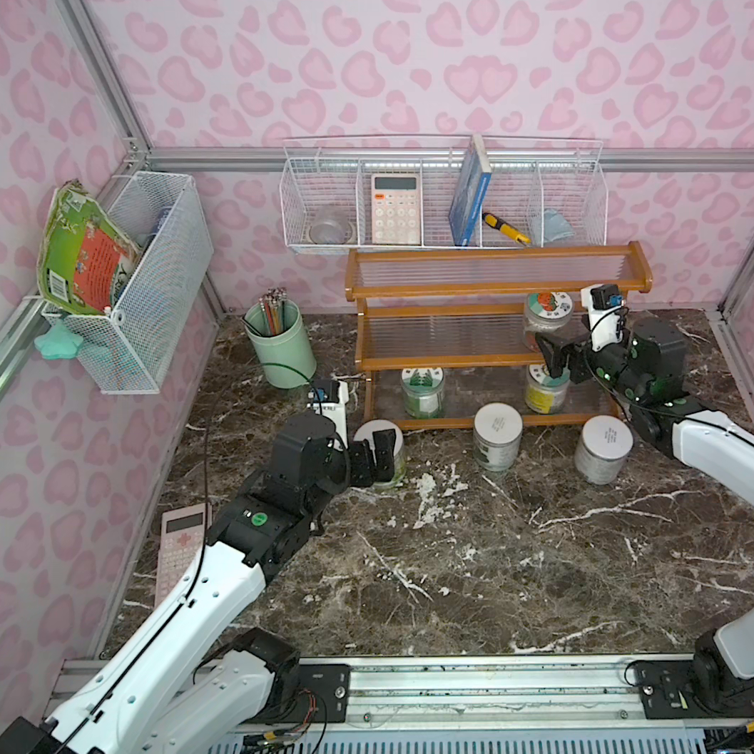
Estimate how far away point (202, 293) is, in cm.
119.5
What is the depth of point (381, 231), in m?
0.971
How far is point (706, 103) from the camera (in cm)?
91.9
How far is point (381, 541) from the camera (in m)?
0.893
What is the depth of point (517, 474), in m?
0.970
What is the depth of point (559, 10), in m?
0.817
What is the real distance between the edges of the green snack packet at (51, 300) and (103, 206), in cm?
17.4
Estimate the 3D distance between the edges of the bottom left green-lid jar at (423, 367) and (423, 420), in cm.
10.6
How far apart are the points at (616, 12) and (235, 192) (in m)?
0.740
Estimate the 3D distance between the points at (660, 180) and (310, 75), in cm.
66.7
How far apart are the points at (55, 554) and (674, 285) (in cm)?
126.2
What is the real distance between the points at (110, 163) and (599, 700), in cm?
112.9
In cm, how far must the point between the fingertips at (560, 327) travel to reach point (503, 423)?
19.1
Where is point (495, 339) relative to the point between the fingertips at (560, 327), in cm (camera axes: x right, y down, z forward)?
-8.2, 1.2, 25.6
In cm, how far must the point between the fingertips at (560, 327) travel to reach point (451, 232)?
29.2
